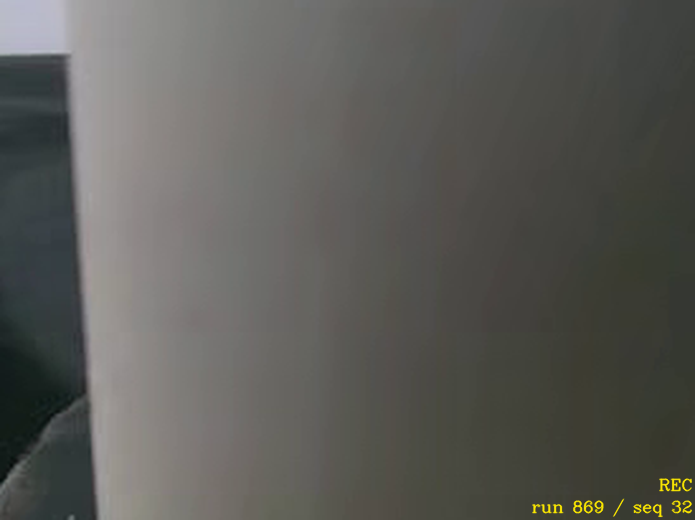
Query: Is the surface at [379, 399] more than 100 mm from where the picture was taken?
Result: No.
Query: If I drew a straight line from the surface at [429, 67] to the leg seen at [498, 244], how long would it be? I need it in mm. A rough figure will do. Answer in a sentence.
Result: The actual distance between the surface at [429, 67] and the leg seen at [498, 244] is close to 8 mm.
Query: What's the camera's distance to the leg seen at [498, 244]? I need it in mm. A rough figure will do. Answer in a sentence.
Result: The leg seen at [498, 244] is at a depth of 45 mm.
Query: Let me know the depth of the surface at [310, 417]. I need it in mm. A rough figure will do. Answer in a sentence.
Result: From where the picture was taken, the surface at [310, 417] is about 50 mm away.
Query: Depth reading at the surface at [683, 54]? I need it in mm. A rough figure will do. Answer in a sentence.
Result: The surface at [683, 54] has a depth from the camera of 42 mm.
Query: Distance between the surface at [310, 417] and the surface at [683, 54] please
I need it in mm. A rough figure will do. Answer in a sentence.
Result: The surface at [683, 54] lies at a distance from the surface at [310, 417] of about 24 mm.
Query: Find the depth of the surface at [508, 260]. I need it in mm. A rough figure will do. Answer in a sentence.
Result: The surface at [508, 260] appears at a camera distance of 45 mm.
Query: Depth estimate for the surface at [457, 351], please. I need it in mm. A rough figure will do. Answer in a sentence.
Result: The camera sees the surface at [457, 351] at a depth of 47 mm.
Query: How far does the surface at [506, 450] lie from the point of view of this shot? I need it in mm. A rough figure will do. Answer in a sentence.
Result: The surface at [506, 450] appears at a camera distance of 49 mm.
